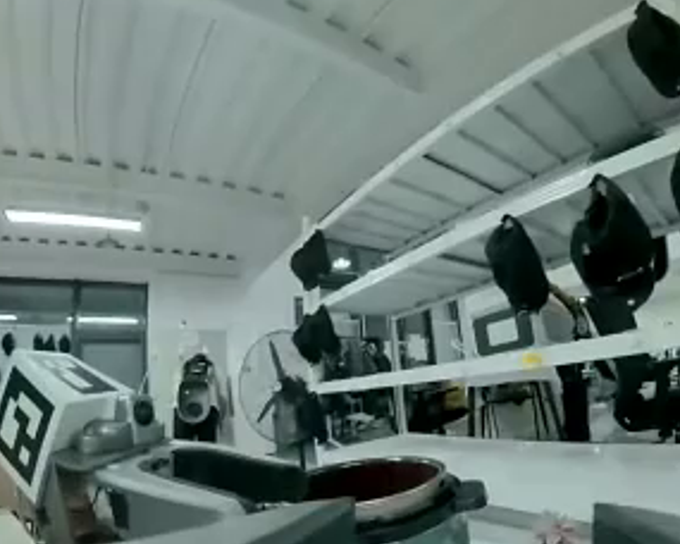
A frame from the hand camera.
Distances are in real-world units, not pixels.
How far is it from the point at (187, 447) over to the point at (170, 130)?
3.05 metres

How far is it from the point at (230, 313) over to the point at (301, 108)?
3.15 metres

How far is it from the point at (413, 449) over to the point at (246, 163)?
2.73 metres

